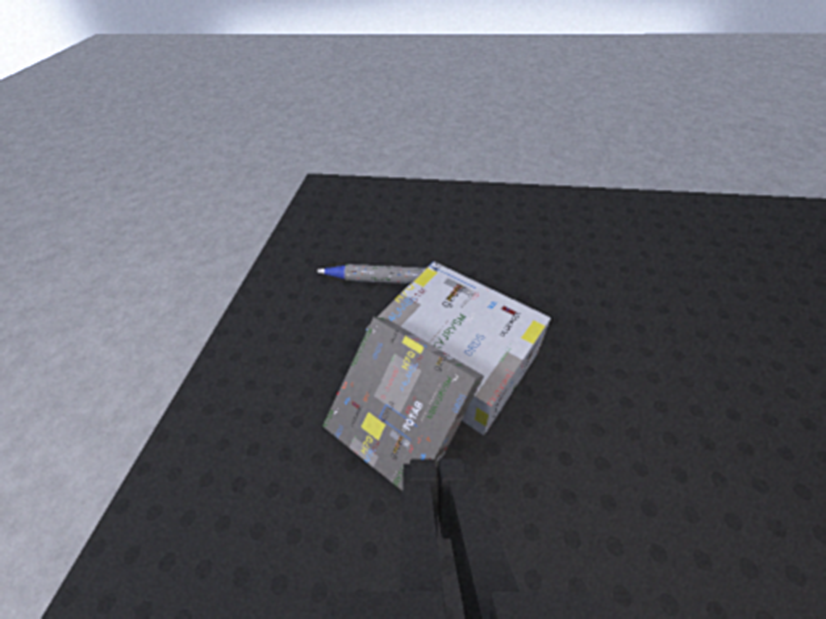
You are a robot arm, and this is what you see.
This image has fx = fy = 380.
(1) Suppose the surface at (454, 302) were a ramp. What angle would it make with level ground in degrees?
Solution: roughly 0 degrees
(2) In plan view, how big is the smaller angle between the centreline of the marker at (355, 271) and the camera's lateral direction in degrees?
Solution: roughly 6 degrees
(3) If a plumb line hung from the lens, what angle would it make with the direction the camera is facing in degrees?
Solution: roughly 40 degrees
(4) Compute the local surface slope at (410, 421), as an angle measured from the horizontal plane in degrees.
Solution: roughly 41 degrees
